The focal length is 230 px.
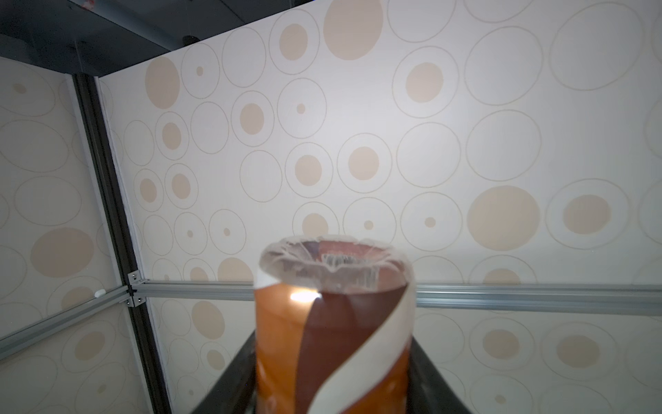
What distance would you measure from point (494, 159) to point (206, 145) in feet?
1.878

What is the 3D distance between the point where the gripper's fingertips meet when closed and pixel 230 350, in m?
0.661

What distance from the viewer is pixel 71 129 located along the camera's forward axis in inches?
22.04

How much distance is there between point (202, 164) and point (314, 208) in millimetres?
287

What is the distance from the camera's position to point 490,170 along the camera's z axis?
15.08 inches

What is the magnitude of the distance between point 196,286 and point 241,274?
0.117 meters

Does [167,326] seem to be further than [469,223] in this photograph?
Yes

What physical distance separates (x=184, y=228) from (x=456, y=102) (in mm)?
648

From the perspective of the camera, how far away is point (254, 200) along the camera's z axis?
20.29 inches

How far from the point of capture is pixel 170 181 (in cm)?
57.3

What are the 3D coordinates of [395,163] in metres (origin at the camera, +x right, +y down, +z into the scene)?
(0.119, -0.070, 0.421)

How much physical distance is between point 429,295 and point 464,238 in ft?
0.375

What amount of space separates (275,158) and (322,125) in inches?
4.66

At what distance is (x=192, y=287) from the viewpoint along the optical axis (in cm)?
56.5

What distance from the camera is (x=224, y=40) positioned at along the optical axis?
46.8cm

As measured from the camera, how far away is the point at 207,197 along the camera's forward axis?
550mm

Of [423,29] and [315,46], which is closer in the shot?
[423,29]

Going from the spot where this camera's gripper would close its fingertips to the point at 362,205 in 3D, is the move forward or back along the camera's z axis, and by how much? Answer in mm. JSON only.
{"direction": "forward", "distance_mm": 357}

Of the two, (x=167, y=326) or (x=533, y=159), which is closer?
(x=533, y=159)

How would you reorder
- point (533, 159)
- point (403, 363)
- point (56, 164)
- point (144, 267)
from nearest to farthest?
point (403, 363), point (533, 159), point (56, 164), point (144, 267)

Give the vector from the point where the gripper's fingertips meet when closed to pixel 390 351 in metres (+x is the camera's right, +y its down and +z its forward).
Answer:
(0.017, -0.013, -0.031)

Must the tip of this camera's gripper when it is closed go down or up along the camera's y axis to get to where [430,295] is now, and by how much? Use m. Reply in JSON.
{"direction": "down", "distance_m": 0.102}

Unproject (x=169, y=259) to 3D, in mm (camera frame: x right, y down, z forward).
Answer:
(-430, 137, 617)

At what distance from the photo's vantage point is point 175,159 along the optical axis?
556 mm

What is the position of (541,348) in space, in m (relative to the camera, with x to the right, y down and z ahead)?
(0.373, 0.239, 0.409)

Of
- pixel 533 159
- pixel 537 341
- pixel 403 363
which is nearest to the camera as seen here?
pixel 403 363

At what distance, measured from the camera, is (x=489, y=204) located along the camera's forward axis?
39.1 centimetres
